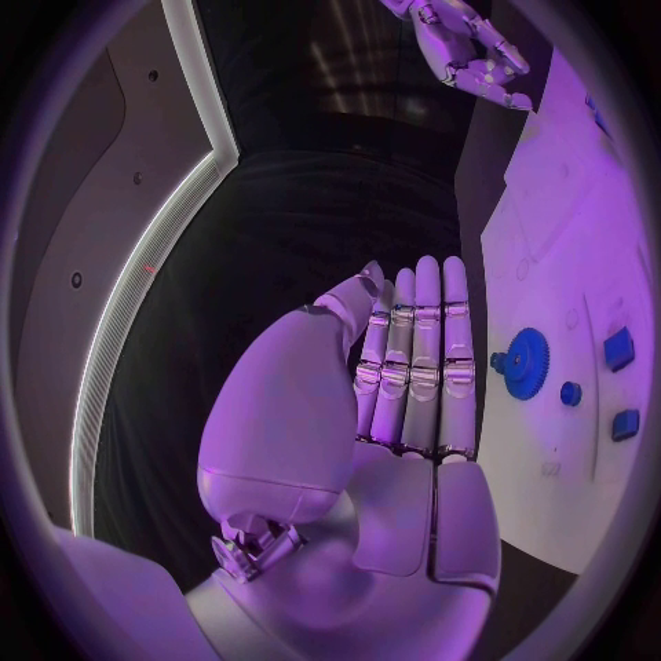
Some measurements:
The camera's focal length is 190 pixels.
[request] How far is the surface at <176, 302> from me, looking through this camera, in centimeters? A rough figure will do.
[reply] 77 cm.
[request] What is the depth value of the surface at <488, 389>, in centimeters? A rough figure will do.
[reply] 22 cm.
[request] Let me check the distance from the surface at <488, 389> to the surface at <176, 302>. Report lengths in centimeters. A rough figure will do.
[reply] 119 cm.
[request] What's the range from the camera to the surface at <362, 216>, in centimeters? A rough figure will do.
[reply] 78 cm.
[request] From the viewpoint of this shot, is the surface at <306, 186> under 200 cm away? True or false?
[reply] True.
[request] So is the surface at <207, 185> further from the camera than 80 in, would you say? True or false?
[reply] False.
